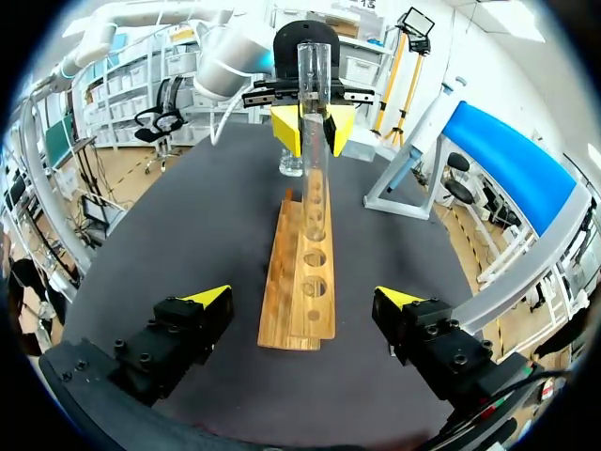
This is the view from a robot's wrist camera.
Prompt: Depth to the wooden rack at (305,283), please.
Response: 16.4 cm

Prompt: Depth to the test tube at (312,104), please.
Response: 11.0 cm

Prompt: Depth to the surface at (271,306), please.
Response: 21.1 cm

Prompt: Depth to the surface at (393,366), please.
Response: 17.5 cm

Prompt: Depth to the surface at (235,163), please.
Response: 45.0 cm

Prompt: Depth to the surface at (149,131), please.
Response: 128.8 cm

